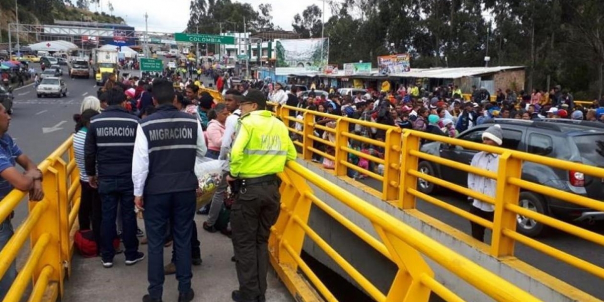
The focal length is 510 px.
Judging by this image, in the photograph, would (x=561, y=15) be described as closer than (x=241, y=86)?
No

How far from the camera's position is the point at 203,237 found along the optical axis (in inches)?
233

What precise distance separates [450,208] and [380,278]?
231 centimetres

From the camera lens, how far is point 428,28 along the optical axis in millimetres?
50562

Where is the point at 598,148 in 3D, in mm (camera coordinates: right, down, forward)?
(3929, -37, 6809)

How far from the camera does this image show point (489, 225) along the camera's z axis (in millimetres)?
4711

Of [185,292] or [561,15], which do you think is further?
[561,15]

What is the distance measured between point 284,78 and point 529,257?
1860 inches

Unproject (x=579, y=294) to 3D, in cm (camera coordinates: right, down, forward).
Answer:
(207, 107, 384)

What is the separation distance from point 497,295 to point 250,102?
9.08ft

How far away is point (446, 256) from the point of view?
6.64ft

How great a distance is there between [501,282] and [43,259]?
3.38 meters

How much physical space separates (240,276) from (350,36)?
6735 cm

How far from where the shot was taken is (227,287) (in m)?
4.50

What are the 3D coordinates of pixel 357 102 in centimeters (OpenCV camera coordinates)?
(163, -141, 1507)

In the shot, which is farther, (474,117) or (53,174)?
(474,117)

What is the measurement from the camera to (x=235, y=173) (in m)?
3.99

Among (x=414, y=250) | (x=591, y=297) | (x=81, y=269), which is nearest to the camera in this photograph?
(x=414, y=250)

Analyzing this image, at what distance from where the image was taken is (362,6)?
6688cm

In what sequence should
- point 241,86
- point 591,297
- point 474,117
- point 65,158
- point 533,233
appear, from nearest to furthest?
point 591,297 → point 533,233 → point 65,158 → point 474,117 → point 241,86

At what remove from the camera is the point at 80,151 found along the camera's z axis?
16.8 ft

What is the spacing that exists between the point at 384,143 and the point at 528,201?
2.01 meters

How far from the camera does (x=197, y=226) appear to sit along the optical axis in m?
6.40
